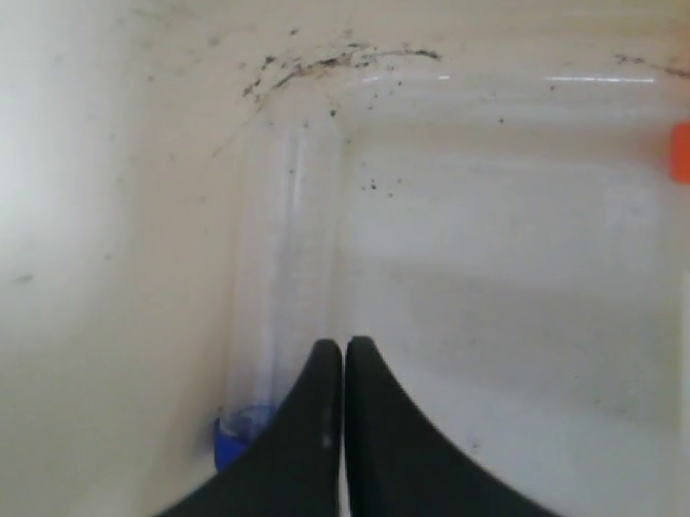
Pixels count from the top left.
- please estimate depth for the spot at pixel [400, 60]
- 14.5 cm
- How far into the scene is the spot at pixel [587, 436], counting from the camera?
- 14.3 cm
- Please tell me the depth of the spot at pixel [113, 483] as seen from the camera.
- 13.6 cm
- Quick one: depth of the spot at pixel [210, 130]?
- 14.2 cm
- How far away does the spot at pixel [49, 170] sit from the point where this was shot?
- 10.2 cm
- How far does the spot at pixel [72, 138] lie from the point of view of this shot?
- 10.5 cm
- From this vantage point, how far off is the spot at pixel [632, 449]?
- 13.9 cm
